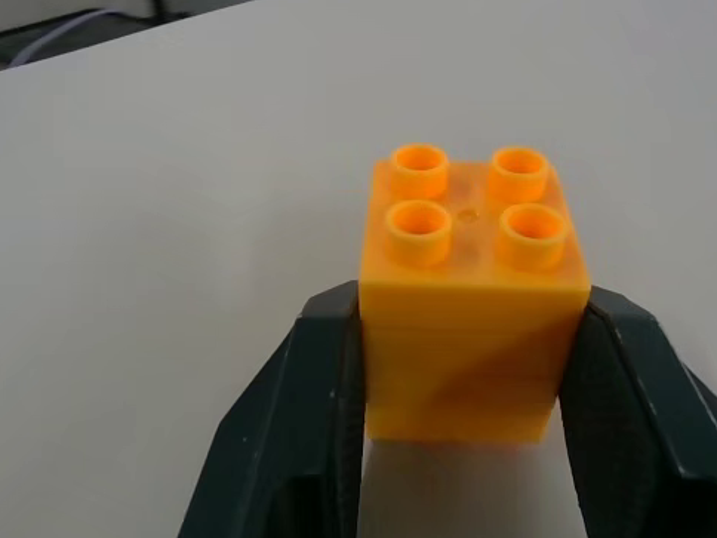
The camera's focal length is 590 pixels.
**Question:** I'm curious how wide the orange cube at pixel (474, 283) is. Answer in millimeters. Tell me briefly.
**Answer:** Width-wise, the orange cube at pixel (474, 283) comes in at 31 millimeters.

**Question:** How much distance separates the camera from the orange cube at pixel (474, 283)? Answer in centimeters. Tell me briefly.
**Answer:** The camera sees the orange cube at pixel (474, 283) at a depth of 7.8 centimeters.

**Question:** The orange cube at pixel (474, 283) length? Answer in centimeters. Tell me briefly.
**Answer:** At its longest, the orange cube at pixel (474, 283) measures roughly 4.7 centimeters.

